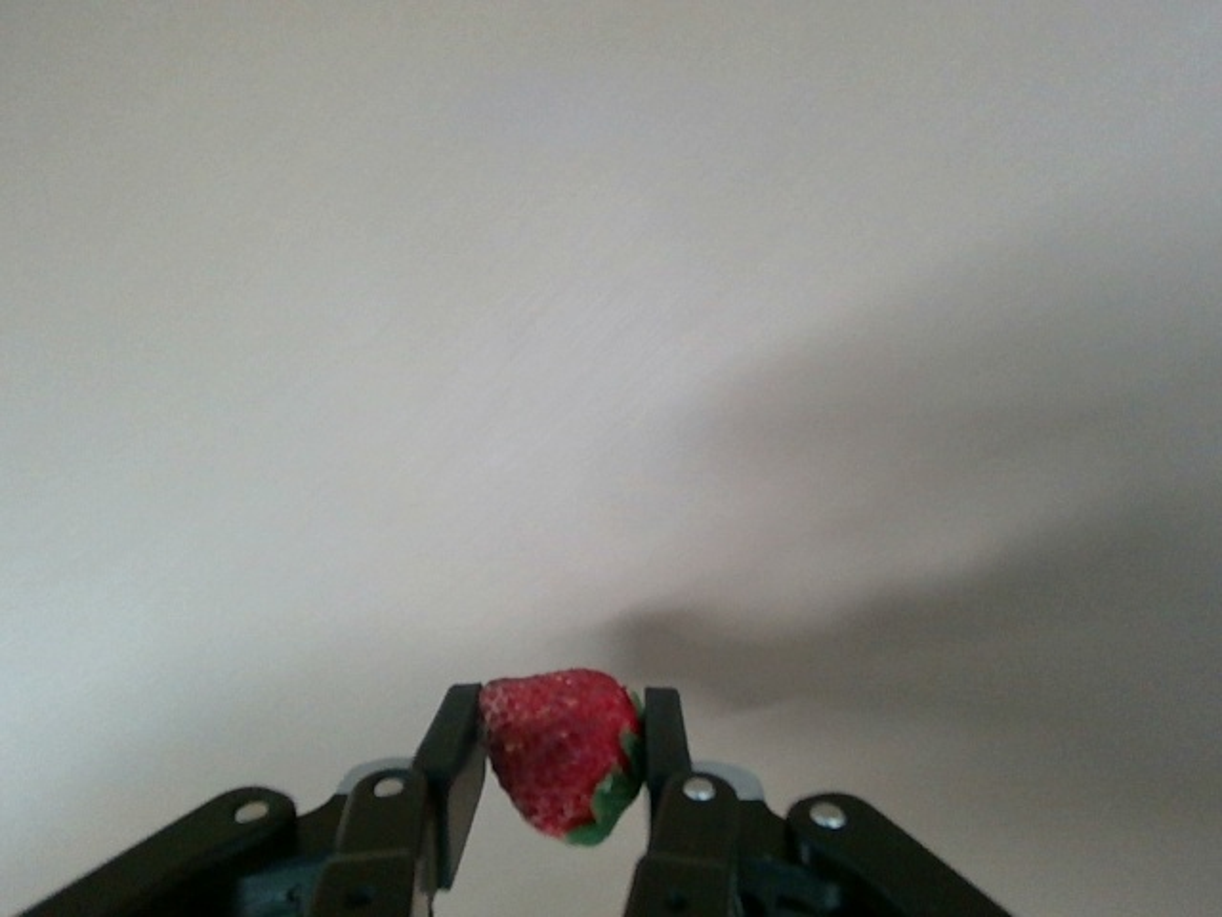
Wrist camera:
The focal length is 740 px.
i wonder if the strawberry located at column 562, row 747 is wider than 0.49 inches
yes
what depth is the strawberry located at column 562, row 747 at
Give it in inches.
approx. 5.0 inches
